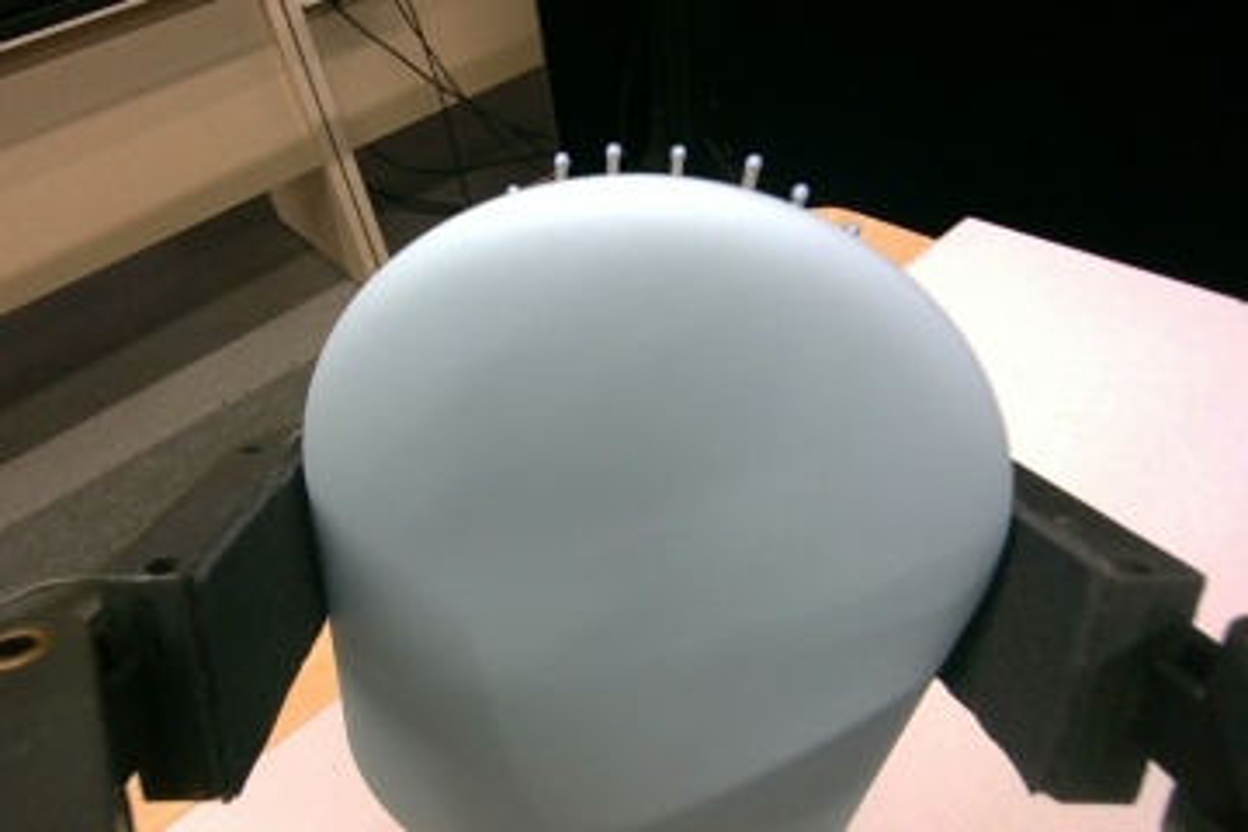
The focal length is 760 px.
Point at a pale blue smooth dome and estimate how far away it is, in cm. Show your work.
Location: (656, 504)
Edges: (310, 500), (1010, 500)
Apparent span = 1010 − 310 = 700 px
Physical span ≈ 7.4 cm
Distance from the camera = focal length × physical span / apparent span = 760 × 7.4 / 700 = 8.0 cm
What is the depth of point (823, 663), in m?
0.08
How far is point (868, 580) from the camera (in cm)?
7.5
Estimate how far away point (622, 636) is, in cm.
7.8
